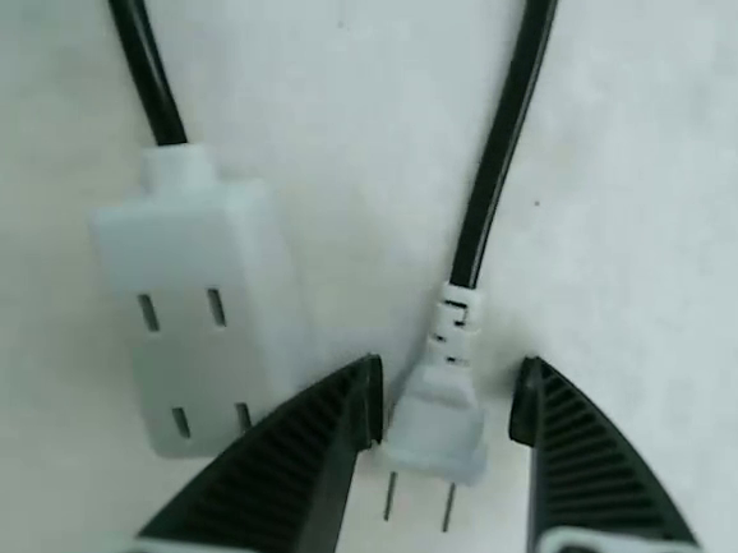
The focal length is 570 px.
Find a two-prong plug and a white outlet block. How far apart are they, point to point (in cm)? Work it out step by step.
Two-prong plug: pixel (441, 428), depth: about 13.4 cm
White outlet block: pixel (193, 332), depth: about 12.2 cm
Difference across the image: about 5.7 cm
Depth difference = 13.4 - 12.2 = 1.2 cm
Straight-line distance = sqrt(difference across the image^2 + depth difference^2) = sqrt(5.7^2 + 1.2^2) = 5.8 cm
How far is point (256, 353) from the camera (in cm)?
12.3
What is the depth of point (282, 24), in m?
0.111
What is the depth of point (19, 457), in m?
0.148
